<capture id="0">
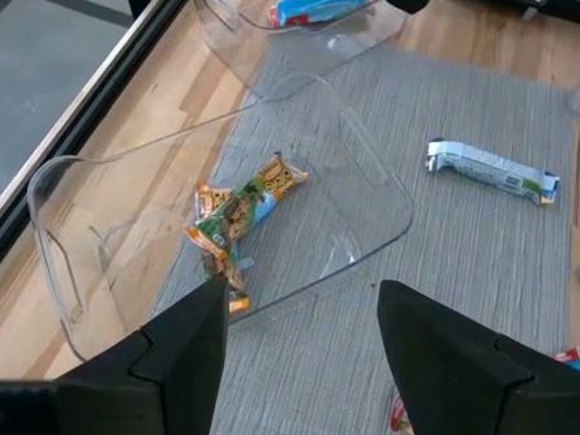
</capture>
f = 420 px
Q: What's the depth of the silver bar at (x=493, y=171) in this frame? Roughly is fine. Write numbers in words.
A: forty-five centimetres
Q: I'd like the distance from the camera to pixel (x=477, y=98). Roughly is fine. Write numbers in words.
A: fifty-one centimetres
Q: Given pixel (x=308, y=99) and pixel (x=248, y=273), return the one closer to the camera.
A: pixel (x=248, y=273)
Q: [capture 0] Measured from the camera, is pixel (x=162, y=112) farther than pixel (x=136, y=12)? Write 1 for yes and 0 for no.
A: 0
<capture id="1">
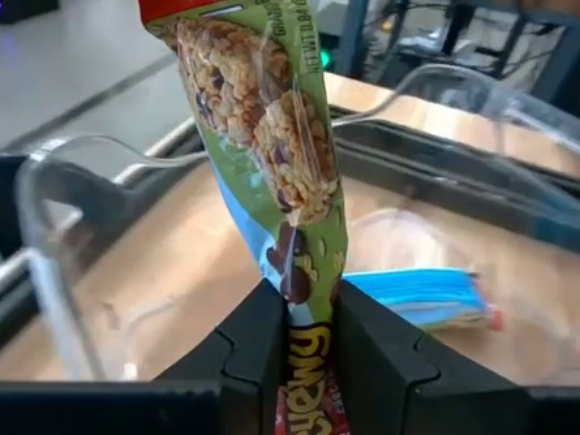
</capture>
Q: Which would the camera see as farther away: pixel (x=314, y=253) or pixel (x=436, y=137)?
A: pixel (x=436, y=137)
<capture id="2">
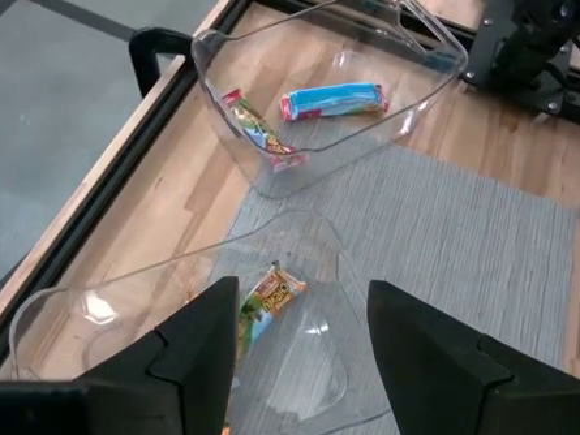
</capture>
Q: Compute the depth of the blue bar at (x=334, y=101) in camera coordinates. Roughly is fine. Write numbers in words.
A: fifty-one centimetres
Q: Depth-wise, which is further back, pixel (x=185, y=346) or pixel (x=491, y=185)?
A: pixel (x=491, y=185)
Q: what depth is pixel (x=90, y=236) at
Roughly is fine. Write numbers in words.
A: forty-four centimetres
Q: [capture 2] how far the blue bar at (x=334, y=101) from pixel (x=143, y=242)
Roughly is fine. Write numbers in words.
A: twenty-eight centimetres
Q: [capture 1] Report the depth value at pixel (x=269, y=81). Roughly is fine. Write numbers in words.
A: nine centimetres
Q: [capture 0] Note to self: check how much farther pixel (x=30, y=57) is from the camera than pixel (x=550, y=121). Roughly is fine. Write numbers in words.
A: one hundred nineteen centimetres
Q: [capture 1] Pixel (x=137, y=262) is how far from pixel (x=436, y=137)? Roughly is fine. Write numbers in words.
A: twenty-seven centimetres
